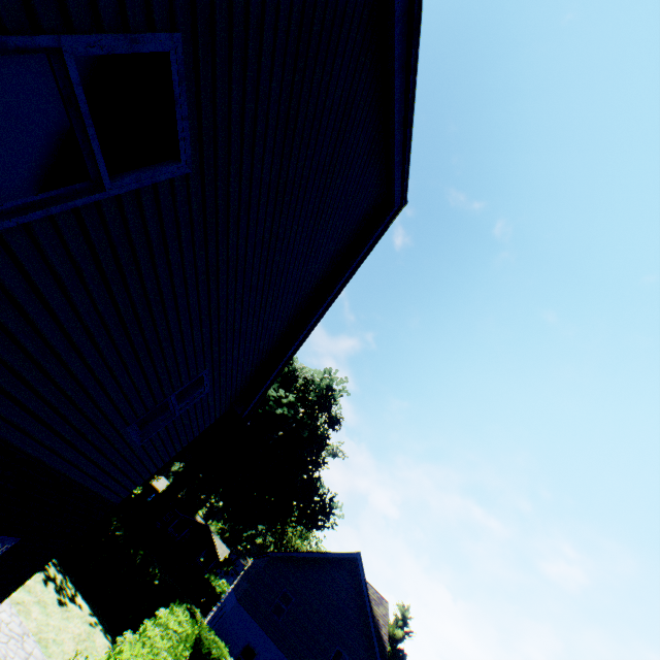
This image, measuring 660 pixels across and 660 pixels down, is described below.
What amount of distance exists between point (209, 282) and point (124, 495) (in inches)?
228

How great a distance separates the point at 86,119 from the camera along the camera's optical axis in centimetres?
221

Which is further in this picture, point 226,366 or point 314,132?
point 226,366

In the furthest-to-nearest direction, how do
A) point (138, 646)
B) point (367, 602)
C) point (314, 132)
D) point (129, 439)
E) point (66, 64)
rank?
point (367, 602) > point (138, 646) > point (129, 439) > point (314, 132) > point (66, 64)

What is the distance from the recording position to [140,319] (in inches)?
155

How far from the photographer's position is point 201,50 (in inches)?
98.5

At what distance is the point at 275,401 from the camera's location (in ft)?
120

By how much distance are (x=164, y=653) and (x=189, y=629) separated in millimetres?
5999

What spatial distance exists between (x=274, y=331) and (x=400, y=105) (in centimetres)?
509

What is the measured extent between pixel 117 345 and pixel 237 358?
3.29 m

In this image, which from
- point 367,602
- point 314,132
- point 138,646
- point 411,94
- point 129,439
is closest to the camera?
point 314,132

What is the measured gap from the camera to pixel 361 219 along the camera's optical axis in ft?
24.4

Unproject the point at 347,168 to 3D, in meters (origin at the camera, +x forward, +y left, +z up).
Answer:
(5.43, -0.28, 2.65)

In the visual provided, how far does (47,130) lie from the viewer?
1026 centimetres

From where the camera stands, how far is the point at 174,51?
2359mm

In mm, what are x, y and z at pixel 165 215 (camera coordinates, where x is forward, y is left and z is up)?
(3230, 1610, 1126)

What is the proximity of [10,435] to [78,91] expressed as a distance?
11.6 ft

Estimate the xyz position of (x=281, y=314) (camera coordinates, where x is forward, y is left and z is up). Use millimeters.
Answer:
(7414, 1101, 359)

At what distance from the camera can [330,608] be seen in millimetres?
23656

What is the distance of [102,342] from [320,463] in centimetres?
4591

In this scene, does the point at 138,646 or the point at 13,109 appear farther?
the point at 13,109

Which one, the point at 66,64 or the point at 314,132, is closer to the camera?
the point at 66,64

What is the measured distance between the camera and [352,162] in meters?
5.43
